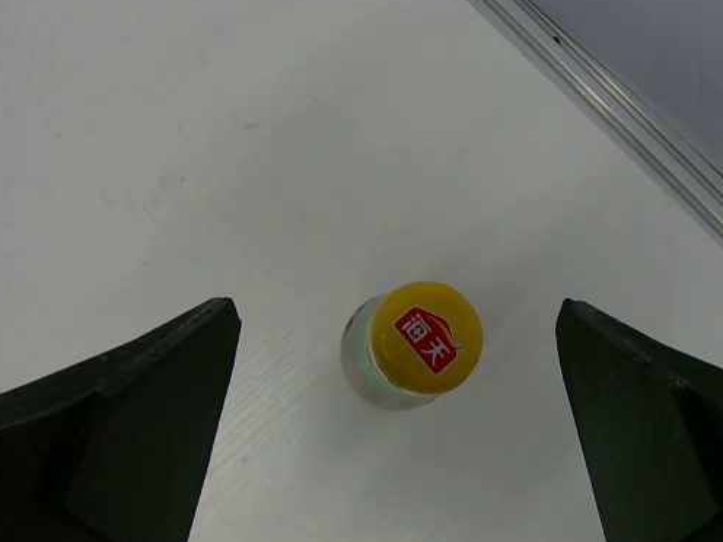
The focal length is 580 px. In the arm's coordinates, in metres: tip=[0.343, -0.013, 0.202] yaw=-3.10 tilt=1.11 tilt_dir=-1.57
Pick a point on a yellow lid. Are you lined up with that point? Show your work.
Yellow lid: pixel (426, 335)
Spot straight below the gripper: (390, 318)
Gap right in the picture ≈ 0.010 m
Gap up in the picture ≈ -0.005 m
Picture right, in the arm's axes = (cos(yaw), sin(yaw)) = (cos(-3.10), sin(-3.10)) = (-0.999, -0.042)
Picture up, in the arm's axes = (-sin(yaw), cos(yaw)) = (0.042, -0.999)
Move = gap right × picture right + gap up × picture up = 0.010 × (-0.999, -0.042) + (-0.005) × (0.042, -0.999) = (-0.010, 0.005) m
Goal = tip + move = (0.343, -0.013) + (-0.010, 0.005) = (0.333, -0.008) m
Length of the move = √((-0.010)² + 0.005²) = 0.011 m
Lined up (within 0.02 m)? 0.011 < 0.02, so yes
